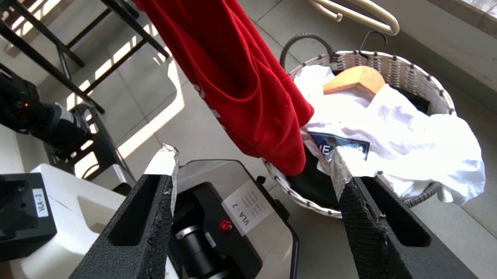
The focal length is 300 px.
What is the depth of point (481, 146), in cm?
80.5
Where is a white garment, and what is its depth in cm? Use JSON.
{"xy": [419, 147], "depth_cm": 51.8}
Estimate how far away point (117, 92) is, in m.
1.426
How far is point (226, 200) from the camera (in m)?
0.750
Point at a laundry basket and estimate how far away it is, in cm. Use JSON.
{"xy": [404, 74], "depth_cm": 61.2}
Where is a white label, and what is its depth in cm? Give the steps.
Position in the image: (247, 206)
Edges: (235, 191), (258, 223)
Apparent span = √((258 - 235)² + (223 - 191)²) = 39 px
Physical span ≈ 9.9 cm
Depth = focal length × physical span / apparent span = 300 × 9.9 / 39 = 76.2 cm
